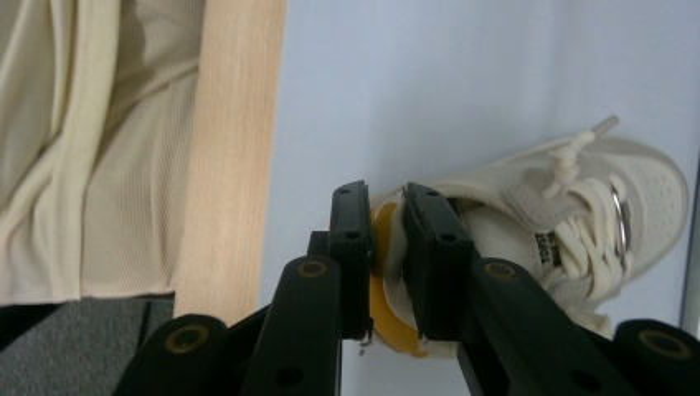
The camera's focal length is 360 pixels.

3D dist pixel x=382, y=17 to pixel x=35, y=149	215 mm
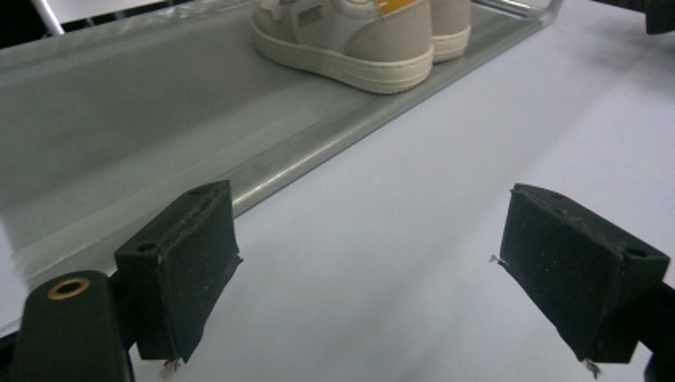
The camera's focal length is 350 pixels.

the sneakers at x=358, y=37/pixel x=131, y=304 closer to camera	Pixel x=131, y=304
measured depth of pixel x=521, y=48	303 mm
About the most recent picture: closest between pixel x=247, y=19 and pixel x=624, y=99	Pixel x=624, y=99
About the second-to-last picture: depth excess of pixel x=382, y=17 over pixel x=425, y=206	73 mm
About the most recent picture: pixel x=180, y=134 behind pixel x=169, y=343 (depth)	144 mm
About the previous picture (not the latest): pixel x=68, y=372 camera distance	832 mm
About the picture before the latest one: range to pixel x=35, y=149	213 mm
